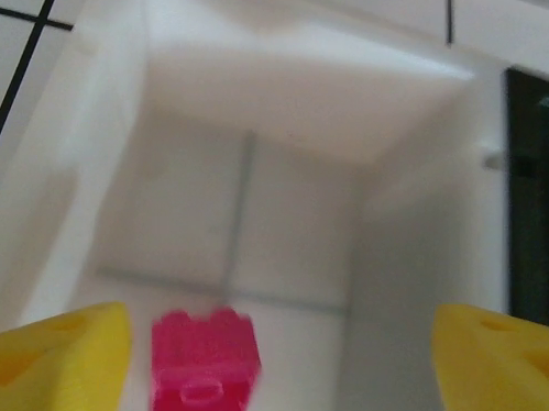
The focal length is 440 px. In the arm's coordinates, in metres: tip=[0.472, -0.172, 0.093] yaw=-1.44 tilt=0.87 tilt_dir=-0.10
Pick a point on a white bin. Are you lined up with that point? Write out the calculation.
White bin: pixel (251, 147)
Going straight down, the gripper lands at: (223, 330)
Offset right in the image ≈ 0.008 m
Offset up in the image ≈ 0.074 m
Image right, in the arm's axes = (cos(yaw), sin(yaw)) = (cos(-1.44), sin(-1.44)) = (0.130, -0.991)
Image up, in the arm's axes = (-sin(yaw), cos(yaw)) = (0.991, 0.130)
Move = offset right × image right + offset up × image up = 0.008 × (0.130, -0.991) + 0.074 × (0.991, 0.130) = (0.074, 0.002) m
Target = tip + move = (0.472, -0.172) + (0.074, 0.002) = (0.546, -0.170) m
Distance to move = √(0.074² + 0.002²) = 0.074 m
Lined up (within 0.02 m)? 0.074 ≥ 0.02, so no
